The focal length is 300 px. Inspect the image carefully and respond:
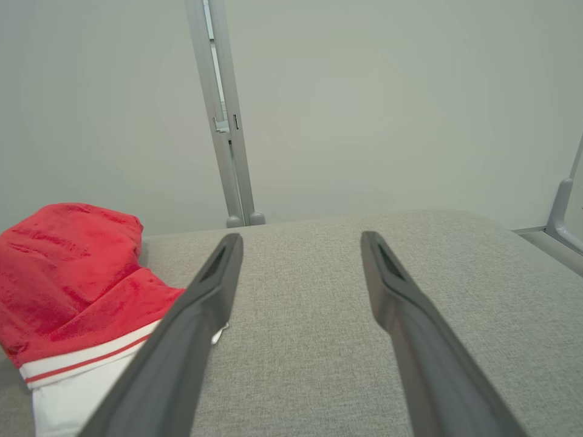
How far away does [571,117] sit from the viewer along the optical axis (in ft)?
2.491

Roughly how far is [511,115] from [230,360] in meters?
0.859

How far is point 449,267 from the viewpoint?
1.123ft

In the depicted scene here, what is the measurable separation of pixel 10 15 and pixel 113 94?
0.694 feet

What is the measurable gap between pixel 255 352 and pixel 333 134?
0.547 meters

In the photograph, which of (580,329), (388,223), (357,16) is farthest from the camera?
(357,16)

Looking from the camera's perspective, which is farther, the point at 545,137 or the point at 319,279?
the point at 545,137

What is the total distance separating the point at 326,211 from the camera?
2.556ft

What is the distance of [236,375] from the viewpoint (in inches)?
9.26

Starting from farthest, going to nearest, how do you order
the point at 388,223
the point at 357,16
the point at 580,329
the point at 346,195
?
the point at 346,195 > the point at 357,16 > the point at 388,223 > the point at 580,329

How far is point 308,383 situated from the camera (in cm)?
22.7

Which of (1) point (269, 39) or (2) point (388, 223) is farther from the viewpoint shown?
(1) point (269, 39)

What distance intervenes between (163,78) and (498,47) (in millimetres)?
734

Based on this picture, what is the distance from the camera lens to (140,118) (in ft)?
2.068

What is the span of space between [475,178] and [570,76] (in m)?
0.326

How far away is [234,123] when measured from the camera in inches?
25.75

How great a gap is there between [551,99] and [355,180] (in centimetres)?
53.7

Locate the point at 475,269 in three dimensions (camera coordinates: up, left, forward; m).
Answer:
(-0.058, -0.210, 0.339)

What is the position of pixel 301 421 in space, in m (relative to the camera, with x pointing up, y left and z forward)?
(-0.140, -0.007, 0.204)

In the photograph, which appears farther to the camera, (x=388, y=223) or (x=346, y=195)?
(x=346, y=195)

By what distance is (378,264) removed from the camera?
9.3 centimetres

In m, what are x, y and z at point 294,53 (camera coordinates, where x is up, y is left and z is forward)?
(0.335, -0.006, 0.600)

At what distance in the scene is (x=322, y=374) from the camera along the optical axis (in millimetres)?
232
